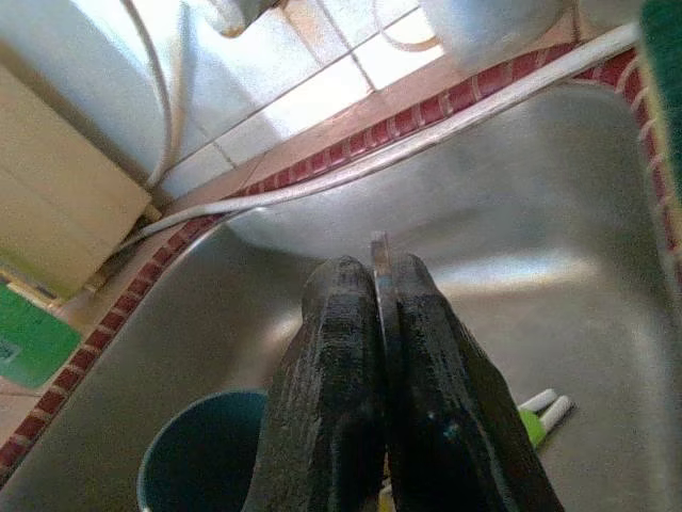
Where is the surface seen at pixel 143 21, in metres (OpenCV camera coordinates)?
(-0.170, -0.197, 0.369)

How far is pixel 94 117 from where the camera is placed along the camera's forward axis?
1.577ft

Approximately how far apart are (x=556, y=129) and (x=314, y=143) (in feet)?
0.65

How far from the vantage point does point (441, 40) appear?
254 mm

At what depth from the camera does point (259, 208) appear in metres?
0.36

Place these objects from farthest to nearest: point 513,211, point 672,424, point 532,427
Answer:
point 513,211, point 532,427, point 672,424

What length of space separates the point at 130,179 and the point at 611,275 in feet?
1.56

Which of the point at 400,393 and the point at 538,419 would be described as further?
the point at 538,419

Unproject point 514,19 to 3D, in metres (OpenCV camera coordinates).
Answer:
(0.091, -0.121, 0.225)

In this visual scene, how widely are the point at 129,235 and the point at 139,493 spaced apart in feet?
1.16

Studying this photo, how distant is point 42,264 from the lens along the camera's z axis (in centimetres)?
40.1

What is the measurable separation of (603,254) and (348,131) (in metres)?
0.19

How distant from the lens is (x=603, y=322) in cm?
25.1

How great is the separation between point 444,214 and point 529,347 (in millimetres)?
103

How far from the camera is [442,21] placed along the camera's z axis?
0.24 meters

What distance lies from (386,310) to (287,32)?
32.5cm

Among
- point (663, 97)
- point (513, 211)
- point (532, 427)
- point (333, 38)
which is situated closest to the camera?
point (663, 97)

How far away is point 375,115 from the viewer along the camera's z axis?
31.3 cm

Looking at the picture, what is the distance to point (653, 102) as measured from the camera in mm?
114

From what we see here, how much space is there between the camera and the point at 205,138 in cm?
44.9

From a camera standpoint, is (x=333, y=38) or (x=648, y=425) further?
(x=333, y=38)

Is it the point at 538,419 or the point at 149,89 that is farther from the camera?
the point at 149,89

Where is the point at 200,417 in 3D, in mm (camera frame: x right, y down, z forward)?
(-74, 89, 230)
